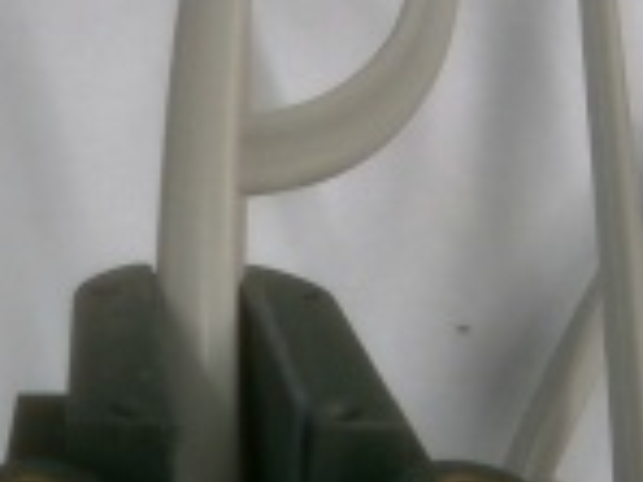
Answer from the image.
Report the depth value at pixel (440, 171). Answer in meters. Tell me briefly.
The camera is separated from pixel (440, 171) by 0.222 m.
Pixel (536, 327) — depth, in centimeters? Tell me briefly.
Looking through the camera, pixel (536, 327) is about 21.0 cm away.
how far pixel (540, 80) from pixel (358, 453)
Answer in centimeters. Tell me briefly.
The distance of pixel (540, 80) from pixel (358, 453) is about 17.2 cm.
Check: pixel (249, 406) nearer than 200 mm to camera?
yep
